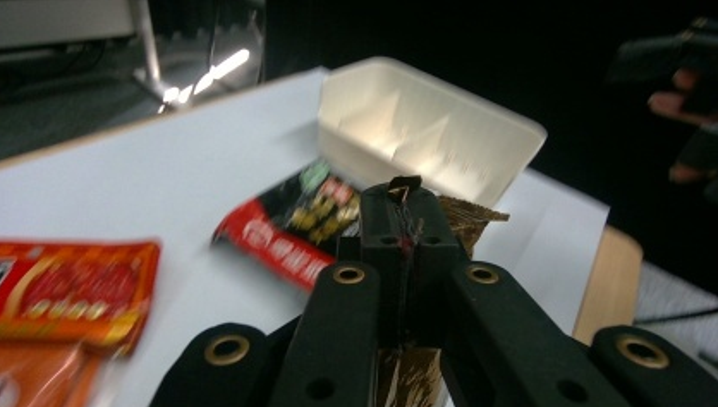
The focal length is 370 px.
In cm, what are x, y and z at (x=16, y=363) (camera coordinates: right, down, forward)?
(-19.8, 9.3, 21.5)

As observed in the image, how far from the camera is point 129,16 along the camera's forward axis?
150.0 cm

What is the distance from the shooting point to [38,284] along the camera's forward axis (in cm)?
26.1

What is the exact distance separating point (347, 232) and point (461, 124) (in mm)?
223

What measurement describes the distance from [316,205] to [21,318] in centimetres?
23.4

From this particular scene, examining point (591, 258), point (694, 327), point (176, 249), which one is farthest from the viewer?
point (694, 327)

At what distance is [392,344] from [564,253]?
0.393 m

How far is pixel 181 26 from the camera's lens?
84.61 inches

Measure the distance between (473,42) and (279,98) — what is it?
26.57 inches

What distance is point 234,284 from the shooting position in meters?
0.304

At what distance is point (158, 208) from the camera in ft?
1.150

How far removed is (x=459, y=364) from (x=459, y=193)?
391 millimetres

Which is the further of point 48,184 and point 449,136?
point 449,136

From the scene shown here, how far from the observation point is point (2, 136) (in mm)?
1310

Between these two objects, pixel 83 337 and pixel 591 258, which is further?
pixel 591 258

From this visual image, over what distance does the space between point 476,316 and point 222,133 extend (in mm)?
456

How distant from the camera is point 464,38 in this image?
1.021 meters

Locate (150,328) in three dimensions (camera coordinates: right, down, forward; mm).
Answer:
(-149, 89, 264)

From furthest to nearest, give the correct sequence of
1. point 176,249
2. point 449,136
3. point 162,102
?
point 162,102 → point 449,136 → point 176,249

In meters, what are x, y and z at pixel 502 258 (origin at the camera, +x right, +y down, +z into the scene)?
(0.149, 0.057, 0.385)

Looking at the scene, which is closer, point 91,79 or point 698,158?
point 698,158

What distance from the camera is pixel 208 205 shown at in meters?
0.365

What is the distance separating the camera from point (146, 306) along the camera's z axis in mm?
263
